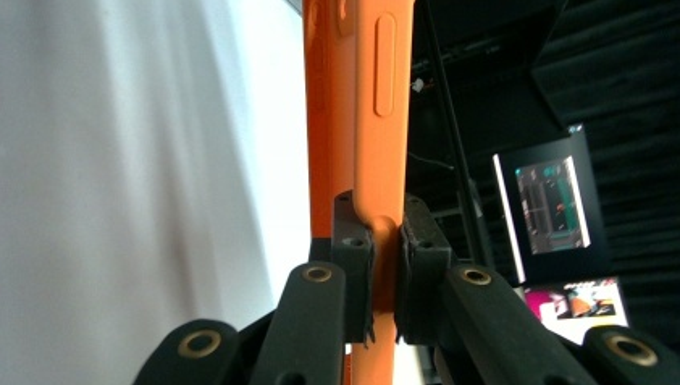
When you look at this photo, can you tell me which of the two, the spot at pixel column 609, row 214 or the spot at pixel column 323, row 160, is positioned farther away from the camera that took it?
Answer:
spot at pixel column 609, row 214
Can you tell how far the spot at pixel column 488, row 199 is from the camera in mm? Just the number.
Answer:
1350
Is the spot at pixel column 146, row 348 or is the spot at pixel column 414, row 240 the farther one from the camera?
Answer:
spot at pixel column 146, row 348
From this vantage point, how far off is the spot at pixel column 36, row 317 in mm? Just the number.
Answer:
100
